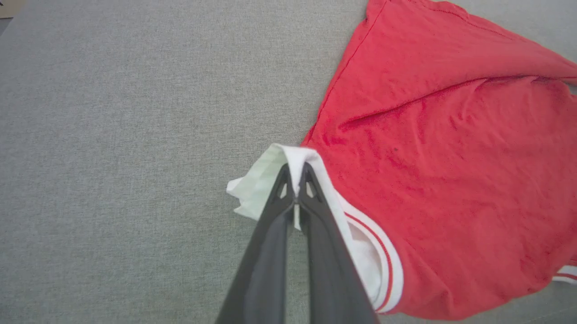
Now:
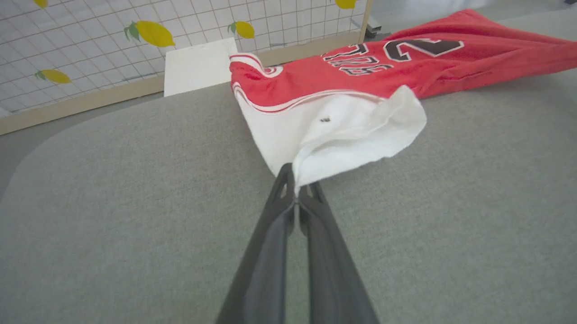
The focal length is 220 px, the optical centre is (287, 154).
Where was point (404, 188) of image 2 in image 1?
[324, 37]
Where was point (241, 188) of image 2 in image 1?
[204, 16]
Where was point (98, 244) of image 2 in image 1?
[89, 32]
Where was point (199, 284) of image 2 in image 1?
[157, 59]
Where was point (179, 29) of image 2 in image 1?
out of view
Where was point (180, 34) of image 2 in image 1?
out of view
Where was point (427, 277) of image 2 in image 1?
[316, 82]
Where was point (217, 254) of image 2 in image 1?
[175, 46]
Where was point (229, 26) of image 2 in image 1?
out of view
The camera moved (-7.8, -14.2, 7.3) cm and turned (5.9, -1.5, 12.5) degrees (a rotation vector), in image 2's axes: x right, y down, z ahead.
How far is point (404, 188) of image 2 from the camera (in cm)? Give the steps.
Same point in image 1: (324, 37)
Lens distortion: small
Without the rotation = (324, 37) rotated by (-5.9, 1.5, -12.5) degrees = (305, 59)
Parallax in y = 59 − 188 = -129 px
Pixels from centre = 59 − 154 = -95 px
Depth = (focal length × move down − pixels from centre × move ahead) ÷ parallax = (220 × (-14.2) − (-95) × 7.3) ÷ (-129) = (-3124 − (-693.5)) ÷ (-129) = -2430.5 ÷ (-129) = 18.8 cm
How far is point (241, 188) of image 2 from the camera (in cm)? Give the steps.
Same point in image 1: (204, 16)
Lens distortion: small
Without the rotation = (204, 16) rotated by (-5.9, 1.5, -12.5) degrees = (191, 66)
Parallax in y = 66 − 188 = -122 px
Pixels from centre = 66 − 154 = -88 px
Depth = (focal length × move down − pixels from centre × move ahead) ÷ parallax = (220 × (-14.2) − (-88) × 7.3) ÷ (-122) = (-3124 − (-642.4)) ÷ (-122) = -2481.6 ÷ (-122) = 20.3 cm
